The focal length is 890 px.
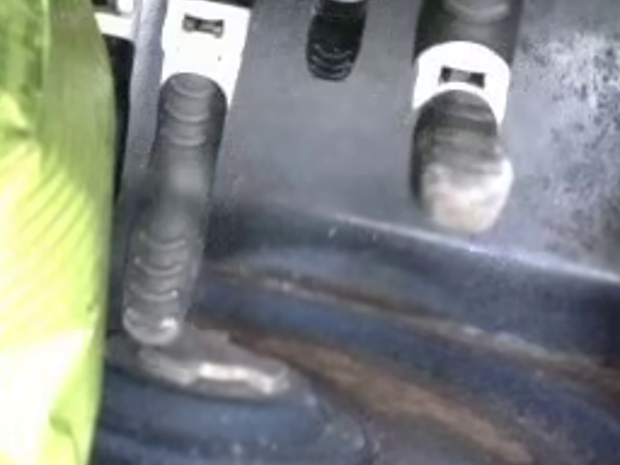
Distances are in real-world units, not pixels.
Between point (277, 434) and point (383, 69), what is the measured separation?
0.678 feet

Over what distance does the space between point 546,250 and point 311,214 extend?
0.313 ft

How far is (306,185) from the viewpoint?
14.39 inches

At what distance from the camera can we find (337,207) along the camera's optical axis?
1.187 ft

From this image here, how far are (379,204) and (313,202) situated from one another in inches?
1.08

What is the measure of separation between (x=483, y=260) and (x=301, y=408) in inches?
6.39

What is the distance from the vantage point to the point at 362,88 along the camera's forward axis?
1.175 ft

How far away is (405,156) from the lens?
1.159ft

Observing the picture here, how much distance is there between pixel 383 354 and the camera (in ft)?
0.935

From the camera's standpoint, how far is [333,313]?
0.323 m

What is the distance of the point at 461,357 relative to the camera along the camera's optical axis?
29.0 centimetres

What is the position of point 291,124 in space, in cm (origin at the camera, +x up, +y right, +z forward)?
(4.5, -0.7, 36.7)

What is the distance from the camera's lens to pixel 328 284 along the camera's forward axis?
0.343m

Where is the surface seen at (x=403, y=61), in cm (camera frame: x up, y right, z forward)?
(6.8, 3.8, 35.3)

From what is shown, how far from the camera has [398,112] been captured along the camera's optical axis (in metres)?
0.354

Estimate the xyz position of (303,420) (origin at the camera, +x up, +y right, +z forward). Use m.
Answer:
(-0.041, -0.001, 0.192)
